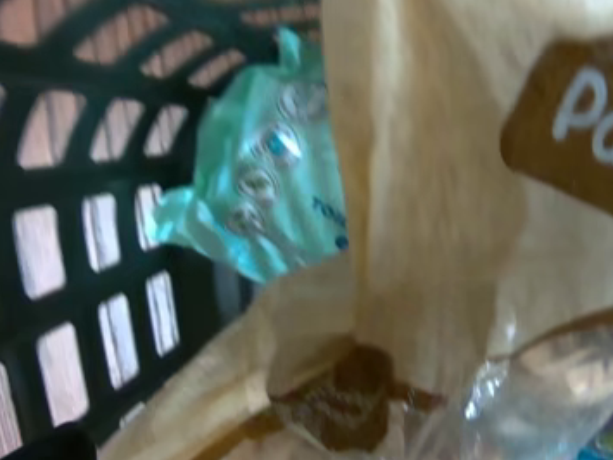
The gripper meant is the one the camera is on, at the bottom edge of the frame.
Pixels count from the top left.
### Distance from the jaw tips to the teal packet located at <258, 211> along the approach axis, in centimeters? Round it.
8 cm

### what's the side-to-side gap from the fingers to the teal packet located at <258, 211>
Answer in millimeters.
27 mm to the left

